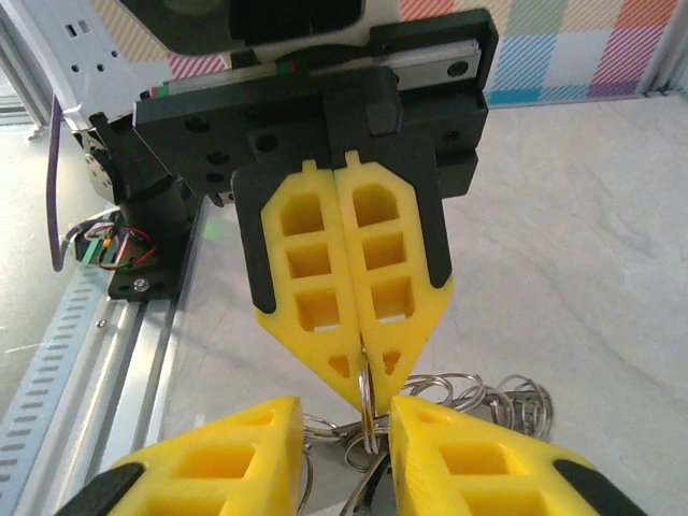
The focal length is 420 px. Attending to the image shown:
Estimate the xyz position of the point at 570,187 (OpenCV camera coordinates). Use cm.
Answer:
(27.7, -8.6, 50.3)

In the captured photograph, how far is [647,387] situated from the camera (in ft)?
1.072

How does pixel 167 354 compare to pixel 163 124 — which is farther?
pixel 167 354

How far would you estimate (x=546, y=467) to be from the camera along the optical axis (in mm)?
61

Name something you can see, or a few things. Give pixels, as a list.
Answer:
- keyring [368, 406]

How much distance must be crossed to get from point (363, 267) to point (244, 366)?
0.920ft

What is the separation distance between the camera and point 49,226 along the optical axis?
34.8cm

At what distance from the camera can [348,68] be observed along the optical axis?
117mm

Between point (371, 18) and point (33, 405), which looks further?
point (33, 405)

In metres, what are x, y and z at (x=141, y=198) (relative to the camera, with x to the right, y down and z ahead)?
(-0.192, -0.060, 0.409)

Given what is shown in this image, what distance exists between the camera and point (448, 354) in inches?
13.98

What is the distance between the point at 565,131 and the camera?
59.1 centimetres

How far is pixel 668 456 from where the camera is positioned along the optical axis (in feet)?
0.957

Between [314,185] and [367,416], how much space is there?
0.058 metres

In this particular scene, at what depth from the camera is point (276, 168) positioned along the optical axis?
10.6 centimetres

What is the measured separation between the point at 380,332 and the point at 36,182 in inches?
24.88

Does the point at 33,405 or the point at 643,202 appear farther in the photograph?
the point at 643,202

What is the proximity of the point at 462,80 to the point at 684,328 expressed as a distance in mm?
368
